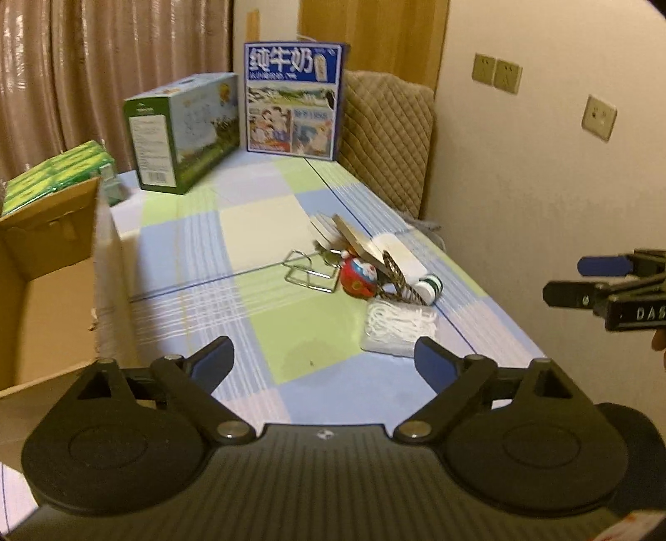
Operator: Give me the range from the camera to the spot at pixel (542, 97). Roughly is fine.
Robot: about 58 cm
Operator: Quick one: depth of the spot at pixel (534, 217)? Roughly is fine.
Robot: about 72 cm
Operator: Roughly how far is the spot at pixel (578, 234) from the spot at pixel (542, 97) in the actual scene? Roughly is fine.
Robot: about 37 cm
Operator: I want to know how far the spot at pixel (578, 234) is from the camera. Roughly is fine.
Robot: about 61 cm
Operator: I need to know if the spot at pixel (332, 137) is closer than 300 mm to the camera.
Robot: no
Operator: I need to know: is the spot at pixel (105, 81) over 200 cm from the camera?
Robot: no
